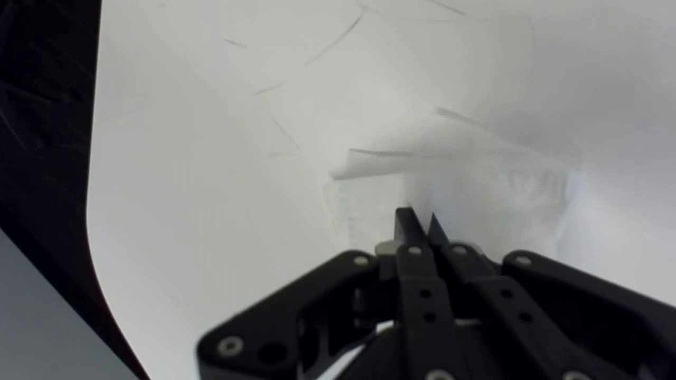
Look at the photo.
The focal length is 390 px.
<question>the depth at the spot at pixel x=1, y=233 in millimeters? Number only.</question>
<answer>2332</answer>
<question>What distance separates the spot at pixel x=1, y=233 from the spot at pixel x=370, y=87 in millimeters? Number only.</question>
<answer>2970</answer>
<question>Does the camera see the spot at pixel x=52, y=52 from a shorter distance than the spot at pixel x=570, y=146?</question>
<answer>no</answer>
